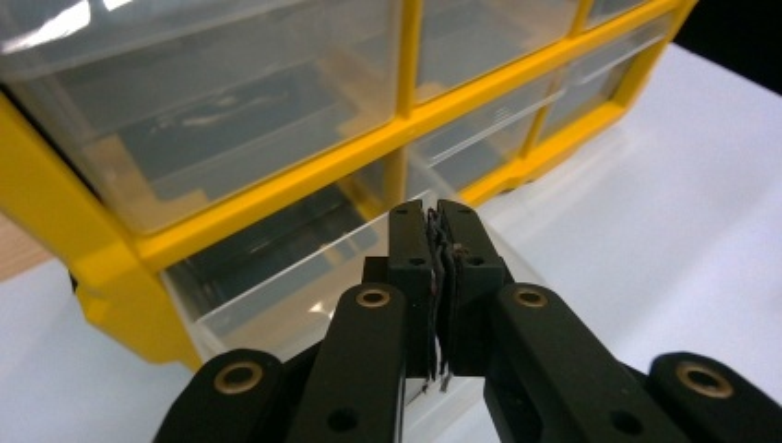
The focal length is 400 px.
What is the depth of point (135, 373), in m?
0.227
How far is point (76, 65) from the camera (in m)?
0.085
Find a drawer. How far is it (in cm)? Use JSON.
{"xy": [185, 96], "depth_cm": 11.4}
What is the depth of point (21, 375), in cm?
22.4
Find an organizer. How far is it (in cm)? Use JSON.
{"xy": [225, 126], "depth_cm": 12.9}
